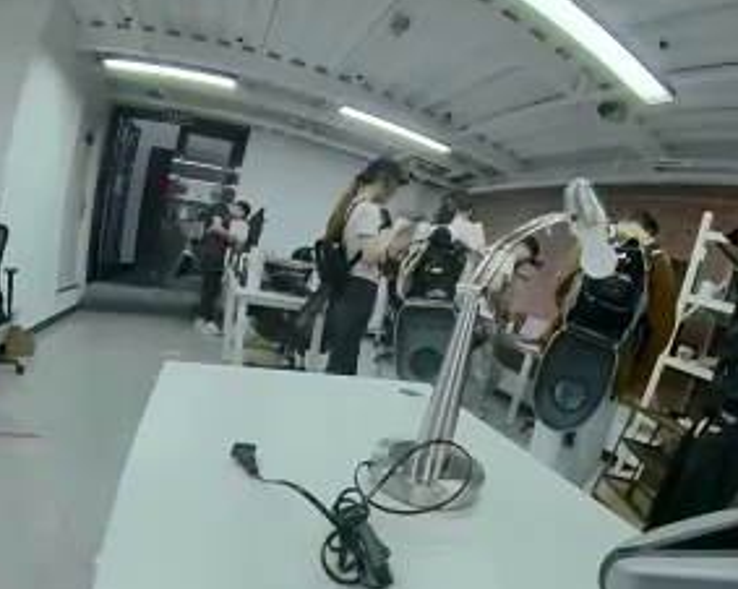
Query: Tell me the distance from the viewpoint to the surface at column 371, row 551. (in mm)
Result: 265 millimetres, roughly.
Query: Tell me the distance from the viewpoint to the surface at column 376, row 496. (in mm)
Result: 394 millimetres, roughly.
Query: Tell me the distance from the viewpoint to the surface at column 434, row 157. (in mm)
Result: 5011 millimetres, roughly.
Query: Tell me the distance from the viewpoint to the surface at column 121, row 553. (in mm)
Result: 246 millimetres, roughly.
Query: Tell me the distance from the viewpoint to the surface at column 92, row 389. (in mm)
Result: 2466 millimetres, roughly.
